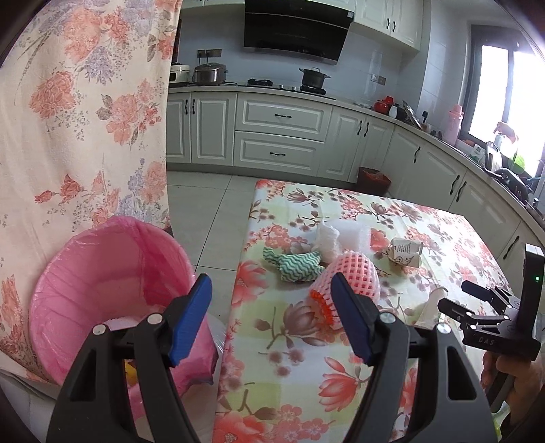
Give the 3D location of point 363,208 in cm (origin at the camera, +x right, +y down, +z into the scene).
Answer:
(22.7, -4.1, 48.1)

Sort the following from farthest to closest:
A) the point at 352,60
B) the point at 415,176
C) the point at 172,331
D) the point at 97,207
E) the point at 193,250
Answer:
the point at 352,60 → the point at 415,176 → the point at 193,250 → the point at 97,207 → the point at 172,331

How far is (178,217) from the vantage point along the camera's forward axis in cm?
130.4

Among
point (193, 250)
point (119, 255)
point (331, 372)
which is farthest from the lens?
point (193, 250)

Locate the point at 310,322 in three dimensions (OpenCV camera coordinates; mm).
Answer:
(51, 127, 249)

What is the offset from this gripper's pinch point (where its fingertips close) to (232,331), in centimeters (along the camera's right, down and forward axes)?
(-4.7, 9.5, 9.8)

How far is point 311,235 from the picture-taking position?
38.2cm

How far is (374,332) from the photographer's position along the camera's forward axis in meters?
0.068

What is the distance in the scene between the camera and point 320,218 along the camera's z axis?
0.428 m

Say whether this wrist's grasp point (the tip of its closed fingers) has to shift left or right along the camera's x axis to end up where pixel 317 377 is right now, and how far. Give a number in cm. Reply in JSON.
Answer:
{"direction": "right", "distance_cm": 5.4}

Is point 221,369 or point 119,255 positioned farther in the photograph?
point 119,255

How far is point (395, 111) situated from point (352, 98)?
52.7 centimetres

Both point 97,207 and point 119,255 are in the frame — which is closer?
point 119,255

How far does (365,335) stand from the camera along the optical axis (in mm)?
68

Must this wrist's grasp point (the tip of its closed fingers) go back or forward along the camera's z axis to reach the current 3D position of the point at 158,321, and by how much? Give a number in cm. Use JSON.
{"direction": "back", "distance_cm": 6.1}

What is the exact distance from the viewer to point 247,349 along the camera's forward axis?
0.213m

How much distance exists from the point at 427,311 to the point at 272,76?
210.9 centimetres

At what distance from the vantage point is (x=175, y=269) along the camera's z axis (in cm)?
26.3

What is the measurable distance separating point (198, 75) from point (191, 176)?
0.899 m

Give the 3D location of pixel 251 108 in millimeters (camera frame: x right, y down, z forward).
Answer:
(-150, -886, 1430)

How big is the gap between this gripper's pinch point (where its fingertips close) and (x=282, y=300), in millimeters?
158

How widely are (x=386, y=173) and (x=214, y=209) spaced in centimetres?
144.1

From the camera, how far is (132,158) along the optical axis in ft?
1.281

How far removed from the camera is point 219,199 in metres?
1.509

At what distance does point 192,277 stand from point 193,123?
1.665 meters

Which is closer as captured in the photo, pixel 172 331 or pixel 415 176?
pixel 172 331

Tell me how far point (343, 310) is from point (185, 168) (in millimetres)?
1935
